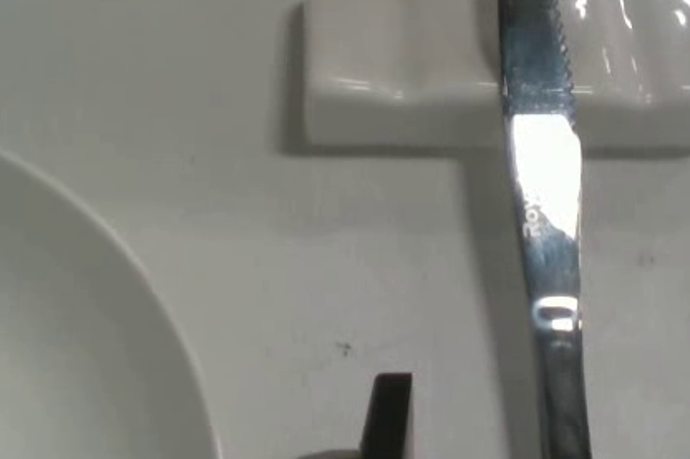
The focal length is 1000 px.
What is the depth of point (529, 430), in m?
0.227
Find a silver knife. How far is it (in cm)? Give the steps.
Pixel: (534, 67)
Edge pixels: (517, 219), (578, 212)
Apparent size = sqrt((578 - 517)**2 + (219 - 212)**2) = 61 px
Real size ~ 1.5 cm
Distance = focal length * real size / apparent size = 1000 * 1.5 / 61 = 24.6 cm
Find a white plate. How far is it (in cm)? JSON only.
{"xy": [58, 410], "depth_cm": 20.6}
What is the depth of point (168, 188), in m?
0.237
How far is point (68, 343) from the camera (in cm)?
20.6
